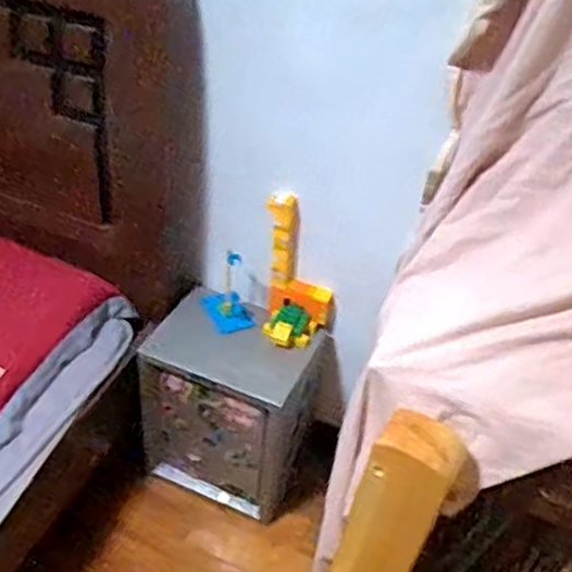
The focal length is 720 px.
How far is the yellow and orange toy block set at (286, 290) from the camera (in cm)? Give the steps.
Edge pixels: (295, 193), (291, 348)
Real size ≈ 31.0 cm
Apparent size = √((295 - 291)² + (348 - 193)²) = 155 px
Distance from the camera = focal length × real size / apparent size = 720 × 31.0 / 155 = 144.0 cm
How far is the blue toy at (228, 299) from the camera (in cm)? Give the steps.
Edge pixels: (228, 251), (245, 330)
Real size ≈ 16.7 cm
Apparent size = √((245 - 228)² + (330 - 251)²) = 81 px
Distance from the camera = focal length × real size / apparent size = 720 × 16.7 / 81 = 148.4 cm
